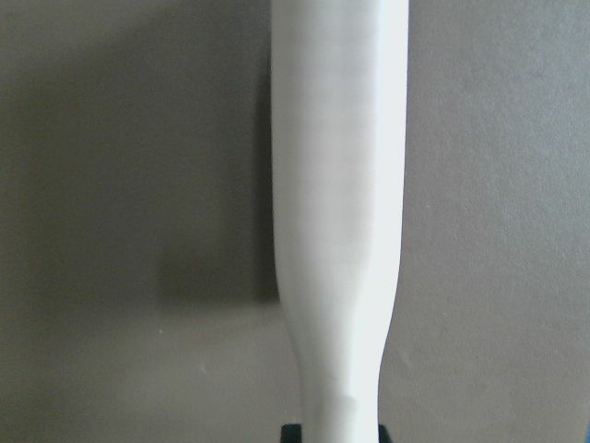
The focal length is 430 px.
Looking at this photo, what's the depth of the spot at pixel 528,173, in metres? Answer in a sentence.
The spot at pixel 528,173 lies at roughly 0.185m from the camera.

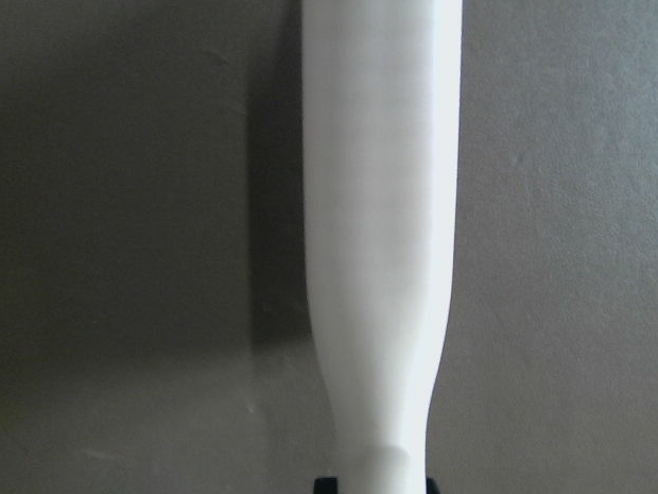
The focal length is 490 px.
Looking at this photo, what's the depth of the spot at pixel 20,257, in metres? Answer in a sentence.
The spot at pixel 20,257 lies at roughly 0.182m from the camera.

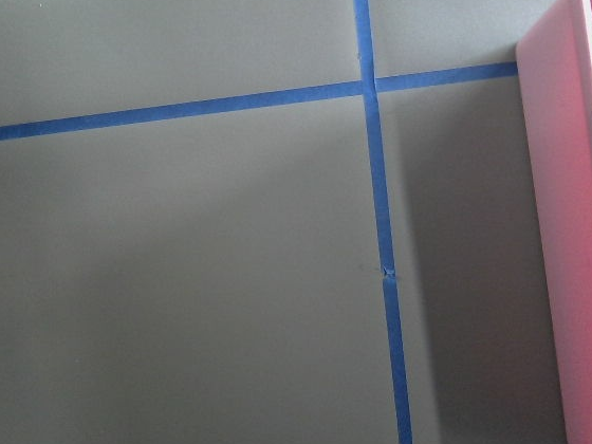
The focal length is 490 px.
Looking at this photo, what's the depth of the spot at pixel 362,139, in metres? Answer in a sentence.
The spot at pixel 362,139 lies at roughly 0.357m from the camera.

